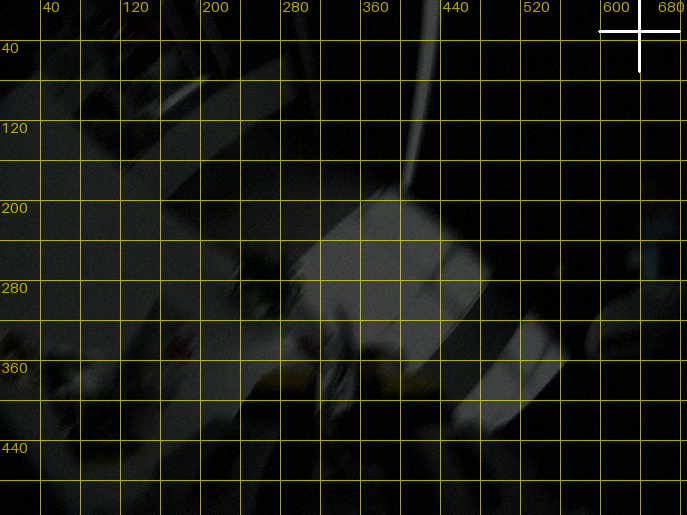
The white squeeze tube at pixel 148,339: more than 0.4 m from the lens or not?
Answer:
nope
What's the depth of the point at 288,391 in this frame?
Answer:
approx. 0.08 m
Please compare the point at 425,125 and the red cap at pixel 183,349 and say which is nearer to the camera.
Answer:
the red cap at pixel 183,349
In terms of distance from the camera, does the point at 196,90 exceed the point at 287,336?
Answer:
yep
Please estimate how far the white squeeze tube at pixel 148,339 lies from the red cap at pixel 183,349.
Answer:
approx. 0.06 m
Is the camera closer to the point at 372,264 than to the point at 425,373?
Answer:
nope
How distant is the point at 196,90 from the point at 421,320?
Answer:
approx. 3.92 m
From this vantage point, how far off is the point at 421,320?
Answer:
approx. 2.47 m
